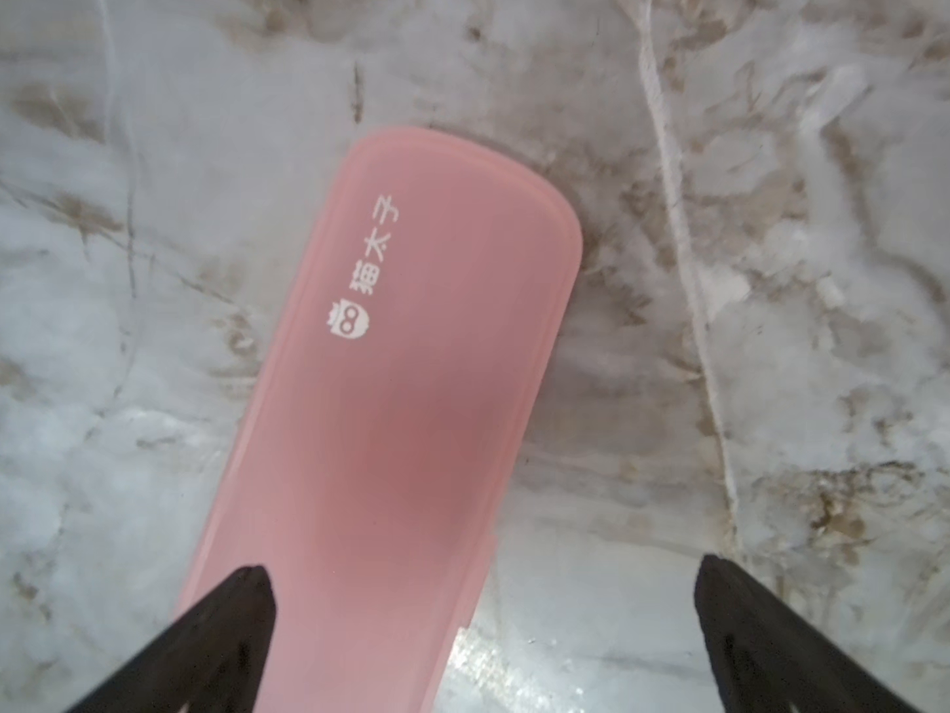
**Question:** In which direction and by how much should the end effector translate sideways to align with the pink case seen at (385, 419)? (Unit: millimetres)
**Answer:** left 31

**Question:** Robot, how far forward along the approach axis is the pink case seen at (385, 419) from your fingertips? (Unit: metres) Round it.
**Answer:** 0.05

